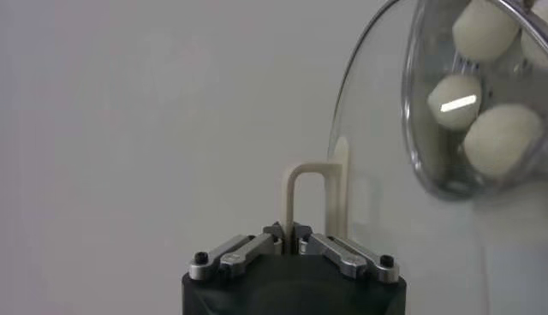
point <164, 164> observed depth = 63.6 centimeters
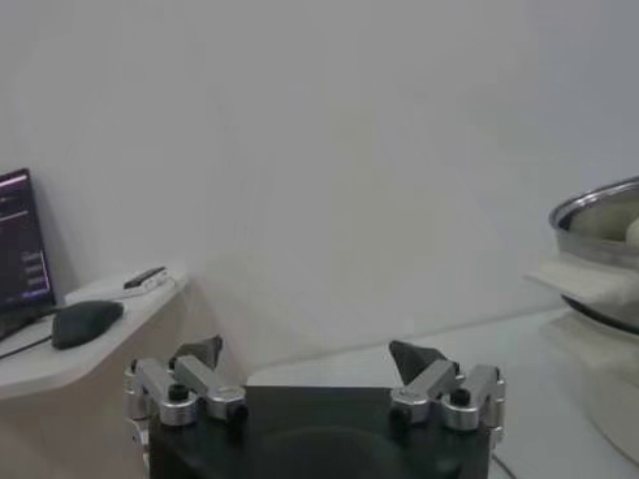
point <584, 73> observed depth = 63.9 centimeters
